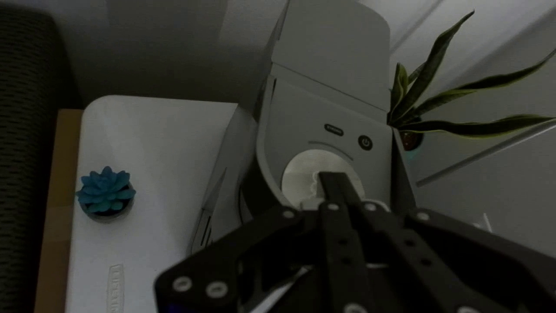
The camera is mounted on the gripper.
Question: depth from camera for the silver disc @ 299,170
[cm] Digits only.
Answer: 21.4

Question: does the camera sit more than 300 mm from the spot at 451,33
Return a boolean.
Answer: True

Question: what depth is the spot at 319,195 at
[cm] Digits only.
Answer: 15.4

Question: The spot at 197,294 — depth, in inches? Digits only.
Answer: 3.3

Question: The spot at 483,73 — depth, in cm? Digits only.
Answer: 89.5

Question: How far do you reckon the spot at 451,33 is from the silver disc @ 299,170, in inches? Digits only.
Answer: 12.2

